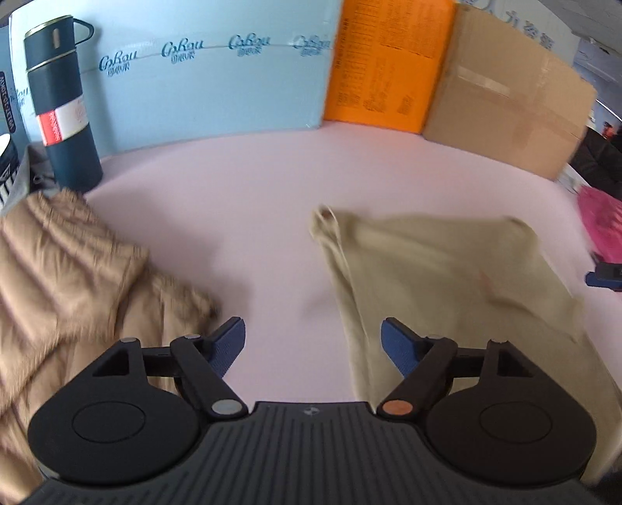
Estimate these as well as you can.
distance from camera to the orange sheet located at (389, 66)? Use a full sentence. The camera sees the orange sheet located at (389, 66) at a depth of 397 mm.
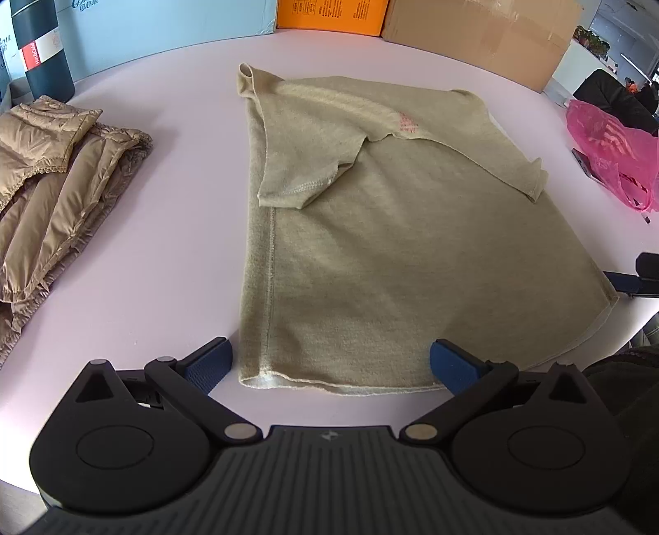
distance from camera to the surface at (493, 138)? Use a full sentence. The camera sees the surface at (493, 138) at a depth of 296 mm.
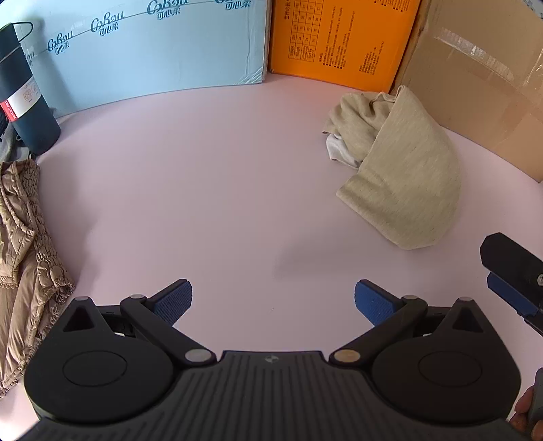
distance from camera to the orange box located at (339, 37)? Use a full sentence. The camera sees the orange box located at (339, 37) at a depth of 300 mm.
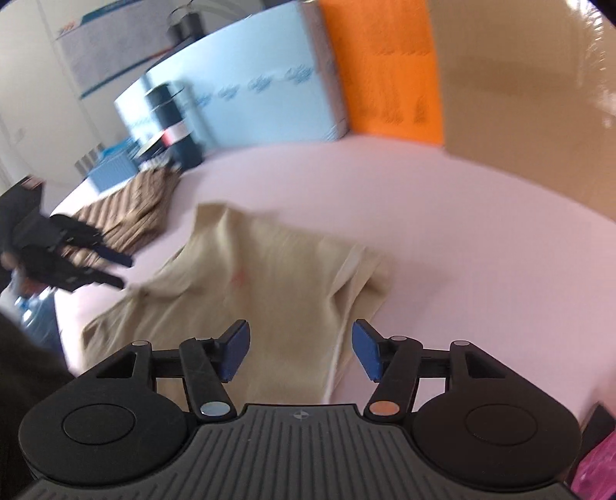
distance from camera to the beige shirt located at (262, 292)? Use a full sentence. The camera sees the beige shirt located at (262, 292) at a depth of 318 mm.
